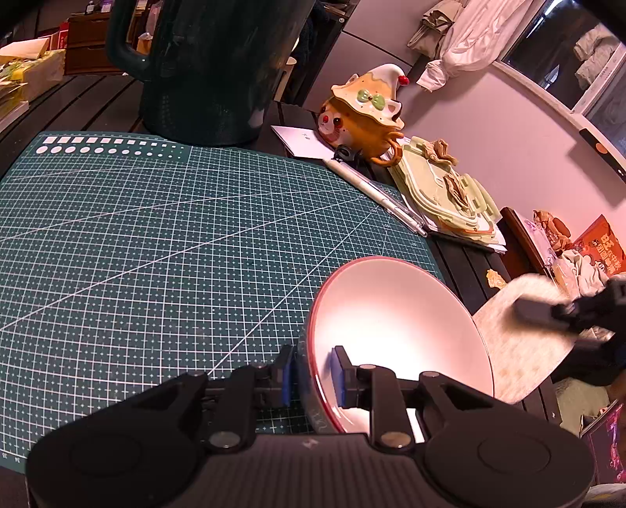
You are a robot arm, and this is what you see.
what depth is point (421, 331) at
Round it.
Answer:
0.16 m
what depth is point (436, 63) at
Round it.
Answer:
1.02 m
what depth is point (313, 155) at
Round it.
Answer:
0.32 m
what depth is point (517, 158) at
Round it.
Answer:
0.92 m
